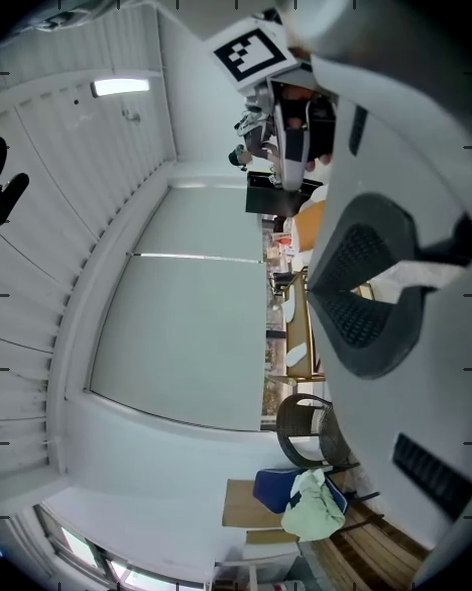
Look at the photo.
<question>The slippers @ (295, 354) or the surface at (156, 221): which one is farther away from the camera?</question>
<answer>the surface at (156, 221)</answer>
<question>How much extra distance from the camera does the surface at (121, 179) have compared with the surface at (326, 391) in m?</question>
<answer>0.66 m</answer>
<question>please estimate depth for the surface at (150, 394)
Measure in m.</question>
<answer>1.17 m</answer>
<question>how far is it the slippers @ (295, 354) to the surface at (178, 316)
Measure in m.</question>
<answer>1.15 m</answer>
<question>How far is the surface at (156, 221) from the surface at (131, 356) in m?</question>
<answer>2.00 m</answer>
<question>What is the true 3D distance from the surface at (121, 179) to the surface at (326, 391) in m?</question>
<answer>3.74 m</answer>
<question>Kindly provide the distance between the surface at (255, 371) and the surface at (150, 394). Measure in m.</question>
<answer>1.00 m</answer>
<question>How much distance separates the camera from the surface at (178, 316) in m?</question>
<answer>1.50 m</answer>
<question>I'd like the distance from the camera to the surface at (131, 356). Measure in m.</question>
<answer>1.30 m</answer>
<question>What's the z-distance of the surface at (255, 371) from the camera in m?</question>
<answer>1.31 m</answer>
